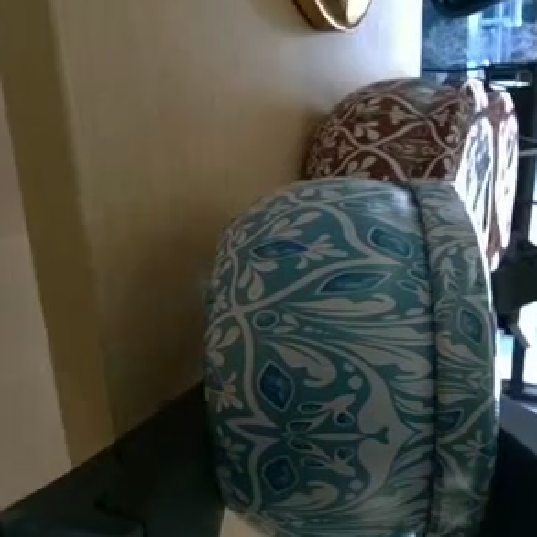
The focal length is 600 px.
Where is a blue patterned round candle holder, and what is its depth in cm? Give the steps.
Position in the image: (354, 394)
Edge pixels: (206, 370), (493, 370)
Size in pixels = 493 - 206 = 287 px
Physical size ≈ 3.8 cm
Depth = focal length · physical size / size in pixels = 600 · 3.8 / 287 = 7.9 cm
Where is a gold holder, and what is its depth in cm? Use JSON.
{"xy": [338, 15], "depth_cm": 14.3}
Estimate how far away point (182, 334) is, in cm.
10.9
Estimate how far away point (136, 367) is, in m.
0.098
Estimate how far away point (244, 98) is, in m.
0.119
